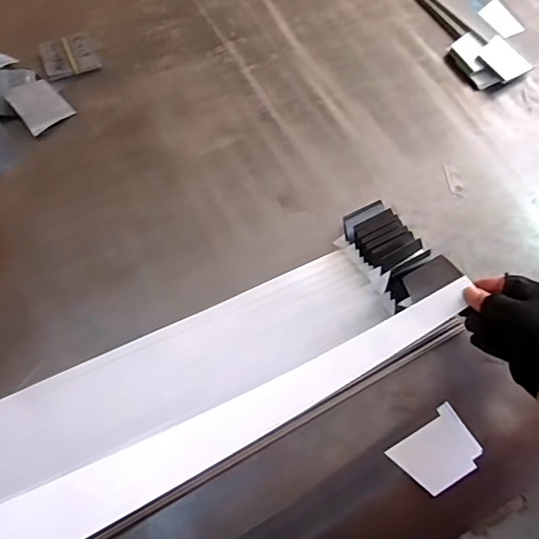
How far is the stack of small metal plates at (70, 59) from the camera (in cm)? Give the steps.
Edge pixels: (42, 64), (96, 48)
True size ≈ 7.8 cm
Size in pixels = √((96 − 42)² + (64 − 48)²) = 56 px
Focal length ≈ 500 px
Distance = focal length × true size / size in pixels = 500 × 7.8 / 56 = 69.6 cm
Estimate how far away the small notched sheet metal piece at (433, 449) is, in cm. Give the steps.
Edge pixels: (410, 477), (468, 429)
True size ≈ 7.9 cm
Size in pixels = √((468 − 410)² + (477 − 429)²) = 75 px
Distance = focal length × true size / size in pixels = 500 × 7.9 / 75 = 52.7 cm
